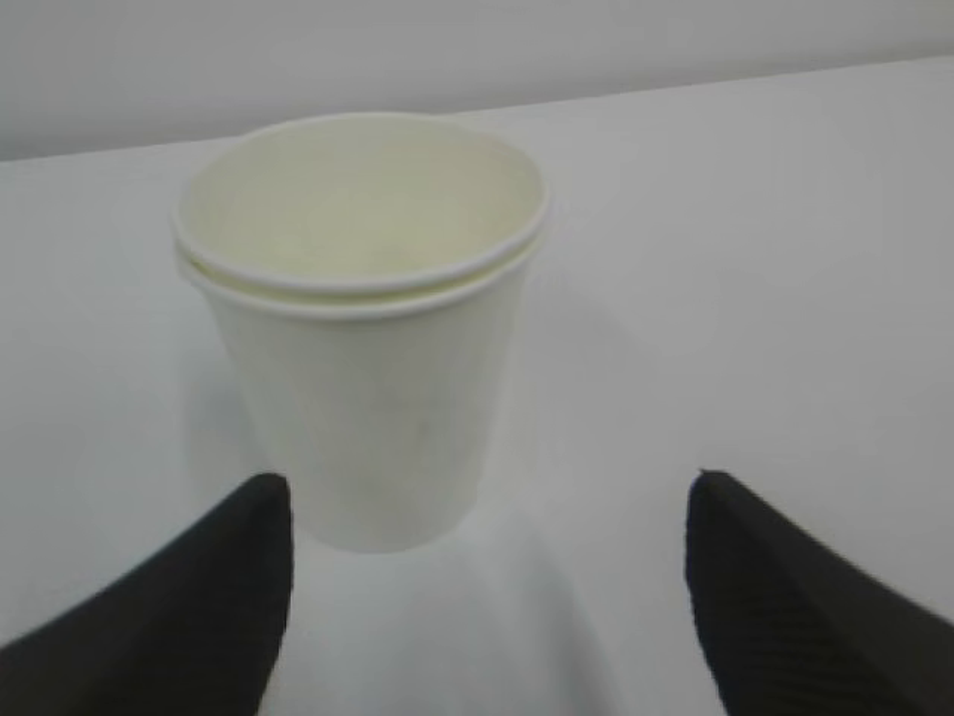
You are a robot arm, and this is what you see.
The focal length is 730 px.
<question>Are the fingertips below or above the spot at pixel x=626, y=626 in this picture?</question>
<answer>The fingertips appear above the spot at pixel x=626, y=626 in the picture.</answer>
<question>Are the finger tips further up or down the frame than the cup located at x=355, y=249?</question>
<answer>The finger tips are further down in the frame.</answer>
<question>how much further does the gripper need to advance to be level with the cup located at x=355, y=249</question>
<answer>Around 7.8 centimeters forward.</answer>
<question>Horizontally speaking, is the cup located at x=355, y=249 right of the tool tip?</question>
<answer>No.</answer>
